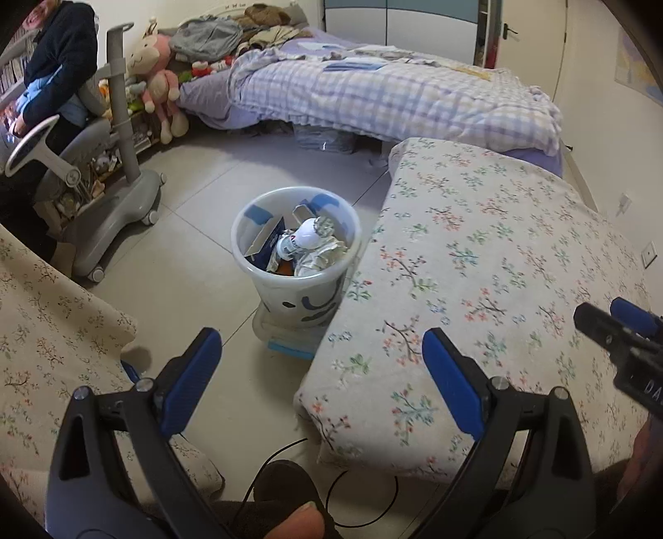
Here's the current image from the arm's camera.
Looking at pixel (x=238, y=183) and the white bottle near (x=304, y=238), the camera sits closer to the white bottle near (x=304, y=238).
Measured in 3D, the distance from pixel (x=238, y=183) to pixel (x=378, y=135) is 57.8 cm.
The direct distance between the flowered desk near (x=476, y=290) and the white bottle near (x=304, y=238) works out to 21.4 cm.
Along the camera's viewing axis, the flowered desk near (x=476, y=290) is 25.9 cm out.
Pixel (x=188, y=168) is at a depth of 108.3 cm.
